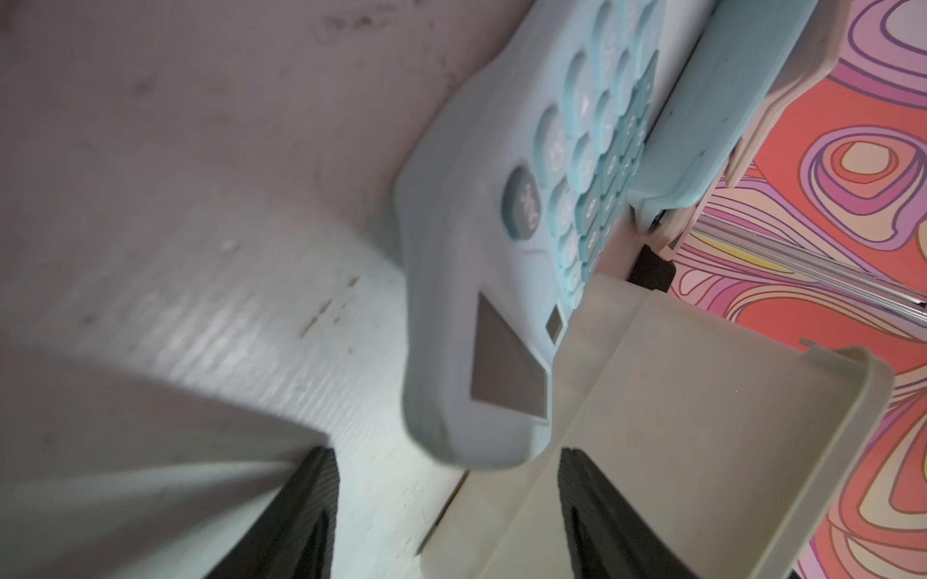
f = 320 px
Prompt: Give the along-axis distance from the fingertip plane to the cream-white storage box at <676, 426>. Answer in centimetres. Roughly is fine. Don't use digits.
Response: six centimetres

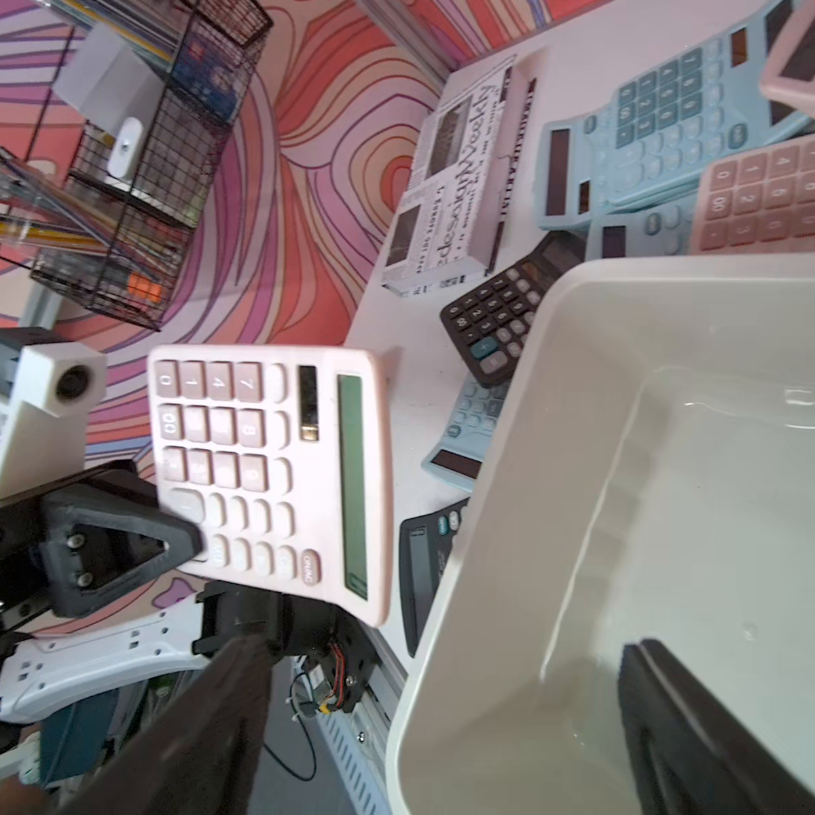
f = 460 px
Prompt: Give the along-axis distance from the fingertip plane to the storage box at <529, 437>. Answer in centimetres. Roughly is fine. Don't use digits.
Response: sixteen centimetres

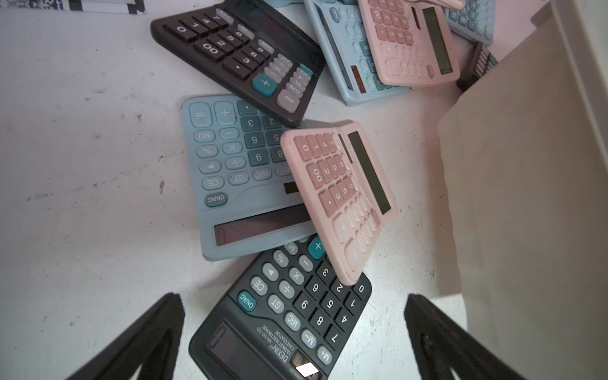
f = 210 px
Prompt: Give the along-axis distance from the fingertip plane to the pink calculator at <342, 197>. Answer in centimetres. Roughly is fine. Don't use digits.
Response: ten centimetres

